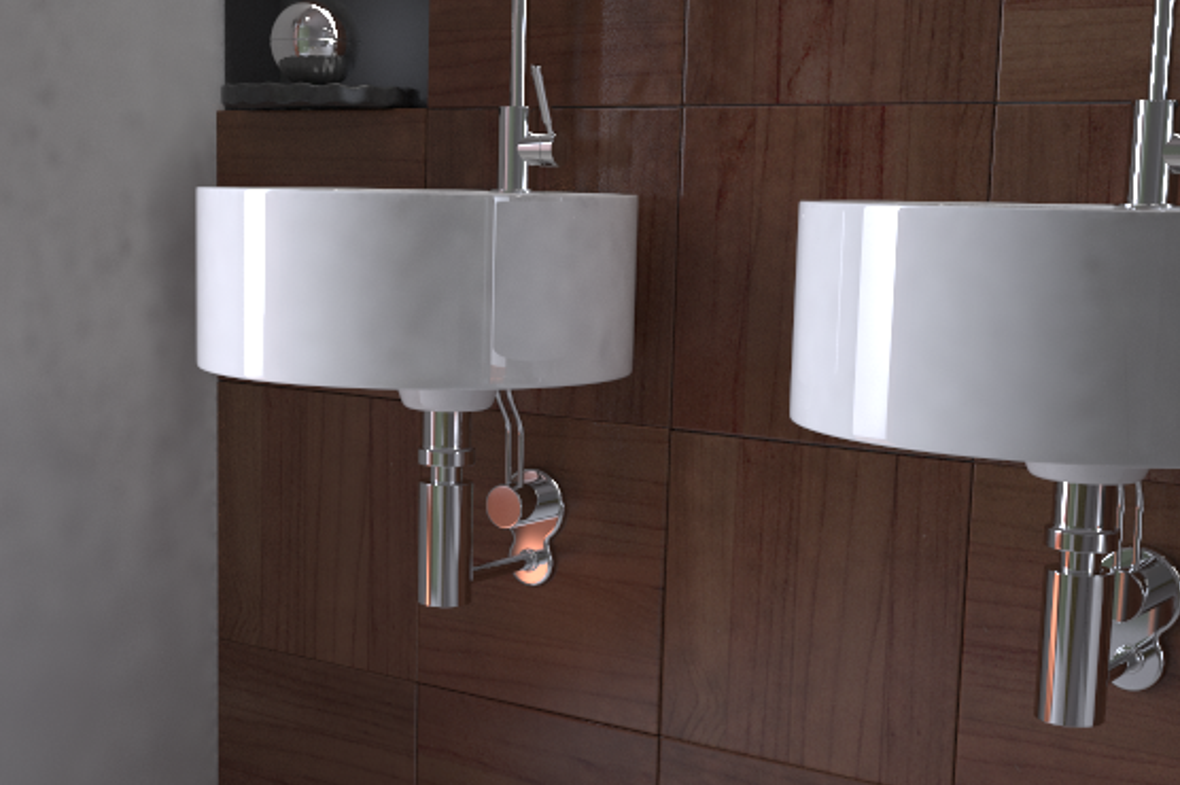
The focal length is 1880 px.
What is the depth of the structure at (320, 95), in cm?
211.1
